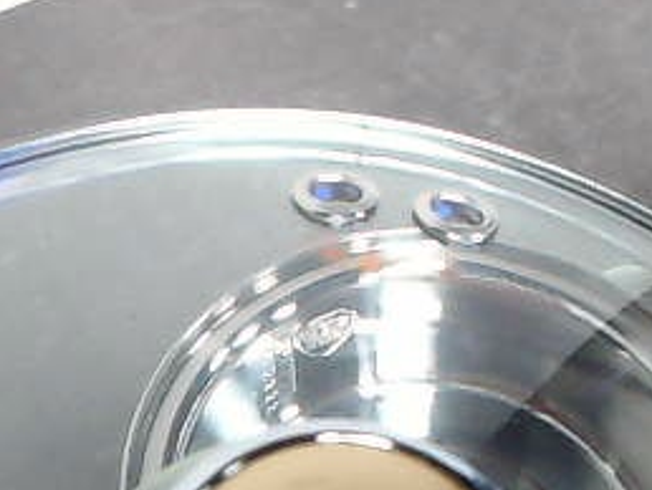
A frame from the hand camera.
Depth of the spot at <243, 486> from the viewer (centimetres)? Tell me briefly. 11.8 centimetres or so.
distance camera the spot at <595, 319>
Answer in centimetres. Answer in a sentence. I'd estimate 21.6 centimetres.
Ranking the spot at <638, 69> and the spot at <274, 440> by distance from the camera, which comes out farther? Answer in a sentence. The more distant is the spot at <638, 69>.
